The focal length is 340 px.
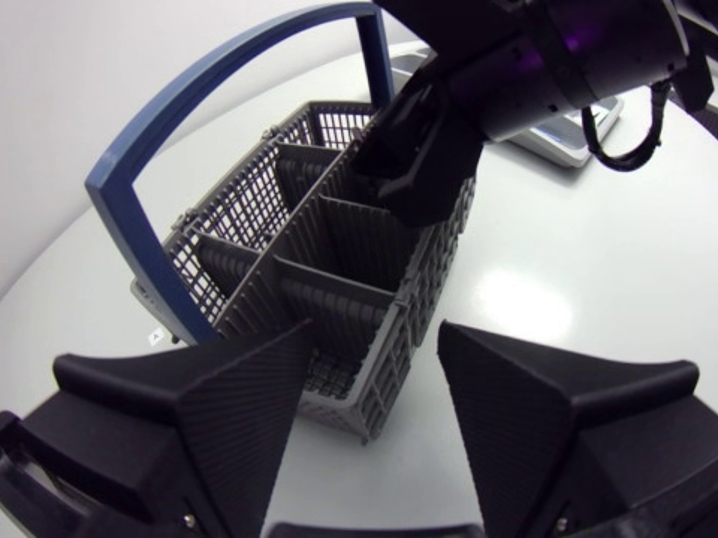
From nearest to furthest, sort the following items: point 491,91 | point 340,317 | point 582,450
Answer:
point 582,450, point 491,91, point 340,317

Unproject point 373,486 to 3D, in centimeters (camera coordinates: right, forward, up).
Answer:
(0.8, 19.4, -14.6)

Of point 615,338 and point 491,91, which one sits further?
point 615,338

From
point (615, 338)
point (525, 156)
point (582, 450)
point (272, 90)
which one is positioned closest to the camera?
point (582, 450)

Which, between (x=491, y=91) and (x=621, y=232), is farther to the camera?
(x=621, y=232)

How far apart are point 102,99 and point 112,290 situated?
1.118 ft

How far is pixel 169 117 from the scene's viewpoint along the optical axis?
3.49 inches

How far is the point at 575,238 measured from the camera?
0.288 m

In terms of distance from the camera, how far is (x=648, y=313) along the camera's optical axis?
0.736 ft

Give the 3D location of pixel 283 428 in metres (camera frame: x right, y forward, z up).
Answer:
(-0.022, 0.087, -0.045)

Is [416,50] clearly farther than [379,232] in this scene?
Yes

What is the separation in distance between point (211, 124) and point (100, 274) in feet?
1.132

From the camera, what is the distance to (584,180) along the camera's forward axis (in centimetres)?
33.5

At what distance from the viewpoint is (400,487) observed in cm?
19.1

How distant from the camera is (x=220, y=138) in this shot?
50.8 cm

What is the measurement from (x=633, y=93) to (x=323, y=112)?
27.68 inches

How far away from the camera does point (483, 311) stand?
26.0cm

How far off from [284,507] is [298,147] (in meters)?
0.269

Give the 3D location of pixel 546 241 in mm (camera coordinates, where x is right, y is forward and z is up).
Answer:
(181, 291, 24)

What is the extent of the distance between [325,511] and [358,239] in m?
0.194

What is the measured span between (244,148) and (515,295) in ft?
1.377

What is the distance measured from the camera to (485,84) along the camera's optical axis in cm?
11.7

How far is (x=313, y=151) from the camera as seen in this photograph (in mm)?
250
